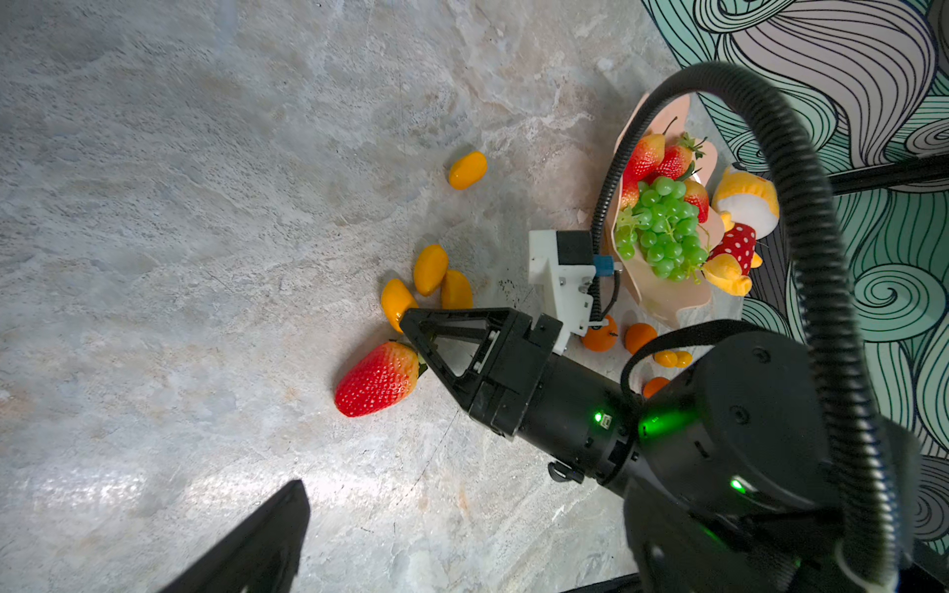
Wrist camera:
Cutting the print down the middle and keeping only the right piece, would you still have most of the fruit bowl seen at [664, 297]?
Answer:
Yes.
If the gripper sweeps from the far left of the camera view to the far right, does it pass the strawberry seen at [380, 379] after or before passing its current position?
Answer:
Before.
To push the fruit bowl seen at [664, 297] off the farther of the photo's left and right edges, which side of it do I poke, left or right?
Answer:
Right.
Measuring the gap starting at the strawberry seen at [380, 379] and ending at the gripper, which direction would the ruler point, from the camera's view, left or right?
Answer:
Right.
